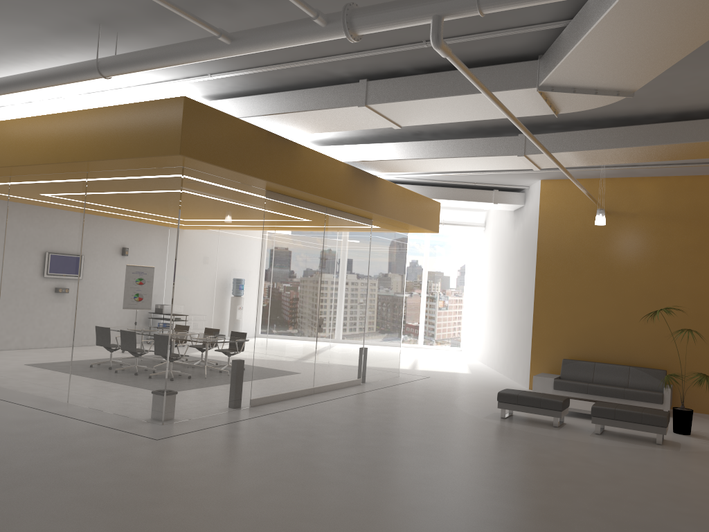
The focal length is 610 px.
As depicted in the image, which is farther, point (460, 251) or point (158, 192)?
point (460, 251)

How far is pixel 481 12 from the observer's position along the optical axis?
14.8ft

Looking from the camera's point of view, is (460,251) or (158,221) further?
(460,251)

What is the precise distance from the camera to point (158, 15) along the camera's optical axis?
245 inches

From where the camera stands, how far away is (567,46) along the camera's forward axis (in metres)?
5.56

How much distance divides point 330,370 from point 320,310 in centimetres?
120

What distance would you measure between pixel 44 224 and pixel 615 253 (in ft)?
34.2

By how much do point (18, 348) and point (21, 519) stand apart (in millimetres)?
5476

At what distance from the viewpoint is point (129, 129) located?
24.9 feet

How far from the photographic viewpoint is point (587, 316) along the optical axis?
1259 cm

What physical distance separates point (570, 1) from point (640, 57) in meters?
0.81

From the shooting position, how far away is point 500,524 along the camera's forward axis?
16.8ft

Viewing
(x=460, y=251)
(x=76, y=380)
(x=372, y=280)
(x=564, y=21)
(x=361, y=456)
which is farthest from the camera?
(x=460, y=251)

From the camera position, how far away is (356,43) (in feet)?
21.7

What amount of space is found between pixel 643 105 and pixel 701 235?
16.1 ft

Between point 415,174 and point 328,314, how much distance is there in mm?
4201

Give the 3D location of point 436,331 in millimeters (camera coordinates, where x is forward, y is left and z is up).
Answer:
(21162, -2828, -2255)

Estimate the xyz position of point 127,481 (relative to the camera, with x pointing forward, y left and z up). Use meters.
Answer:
(5.53, 2.05, -1.94)

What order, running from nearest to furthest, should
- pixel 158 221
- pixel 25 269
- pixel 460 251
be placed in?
pixel 158 221 → pixel 25 269 → pixel 460 251

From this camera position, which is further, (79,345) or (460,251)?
(460,251)

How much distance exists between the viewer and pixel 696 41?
5093mm

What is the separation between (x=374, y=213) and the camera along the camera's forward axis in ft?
37.1

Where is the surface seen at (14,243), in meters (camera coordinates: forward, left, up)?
(9.53, 5.27, 0.35)
